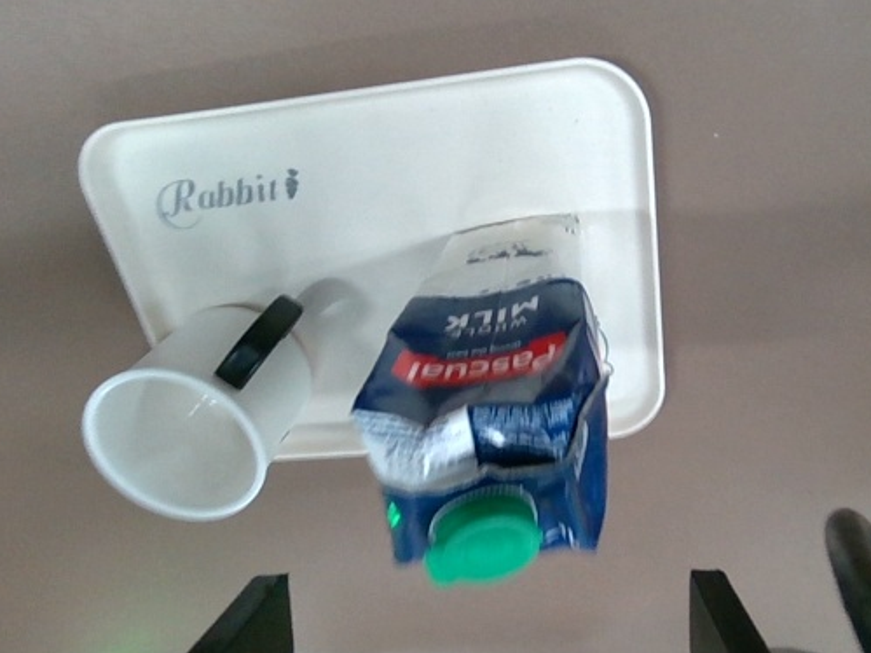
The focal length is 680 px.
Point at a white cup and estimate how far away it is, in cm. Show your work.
Position in the image: (187, 428)
Opposite edges: (164, 341), (264, 474)
Span in the image = √((264 − 164)² + (474 − 341)²) = 166 px
Physical span ≈ 8.8 cm
Distance from the camera = focal length × physical span ÷ span in the image = 680 × 8.8 ÷ 166 = 36.0 cm
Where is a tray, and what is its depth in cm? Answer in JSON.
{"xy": [238, 203], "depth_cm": 37.4}
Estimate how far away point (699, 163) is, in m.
0.350
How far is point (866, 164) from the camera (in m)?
0.345
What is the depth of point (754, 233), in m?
0.365
